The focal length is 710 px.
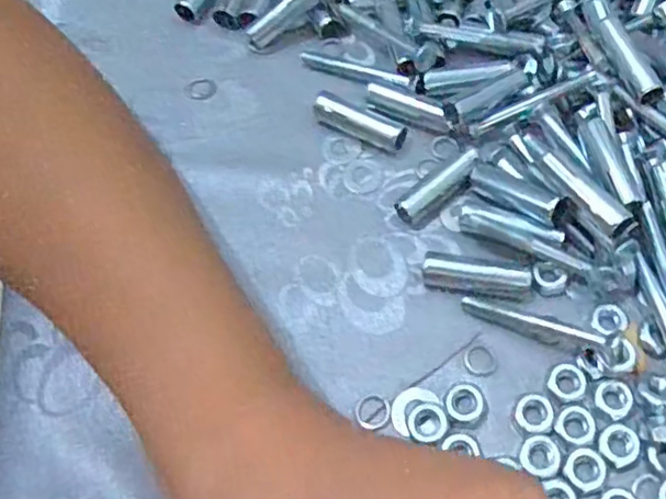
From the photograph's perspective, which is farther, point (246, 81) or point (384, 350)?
point (246, 81)

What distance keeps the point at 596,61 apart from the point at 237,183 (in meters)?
0.154

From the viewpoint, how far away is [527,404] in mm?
230

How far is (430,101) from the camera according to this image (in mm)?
290

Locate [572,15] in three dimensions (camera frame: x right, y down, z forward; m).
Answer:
(0.107, -0.105, 0.298)

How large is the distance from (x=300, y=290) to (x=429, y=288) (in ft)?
0.152

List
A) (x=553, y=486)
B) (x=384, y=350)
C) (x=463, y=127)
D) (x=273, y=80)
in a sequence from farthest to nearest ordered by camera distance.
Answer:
(x=273, y=80) > (x=463, y=127) > (x=384, y=350) > (x=553, y=486)

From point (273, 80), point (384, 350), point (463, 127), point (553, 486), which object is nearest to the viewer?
point (553, 486)

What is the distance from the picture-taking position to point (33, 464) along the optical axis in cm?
24.6

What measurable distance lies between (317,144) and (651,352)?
151mm

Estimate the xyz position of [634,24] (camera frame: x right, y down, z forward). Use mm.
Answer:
(133, -100, 290)

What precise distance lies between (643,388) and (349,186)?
0.433 feet

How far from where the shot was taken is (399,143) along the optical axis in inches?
11.19

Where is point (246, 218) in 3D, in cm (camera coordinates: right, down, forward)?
(-3.2, -1.2, 27.9)

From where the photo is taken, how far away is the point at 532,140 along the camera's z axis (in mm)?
264

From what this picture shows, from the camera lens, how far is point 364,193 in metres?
0.280

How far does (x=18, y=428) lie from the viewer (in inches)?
9.90

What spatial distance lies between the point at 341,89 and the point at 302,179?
44 mm

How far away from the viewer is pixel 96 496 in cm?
23.4

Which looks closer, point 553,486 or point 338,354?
point 553,486

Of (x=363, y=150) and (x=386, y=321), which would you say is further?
(x=363, y=150)

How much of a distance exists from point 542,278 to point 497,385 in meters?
0.044

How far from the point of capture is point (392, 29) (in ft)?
1.014
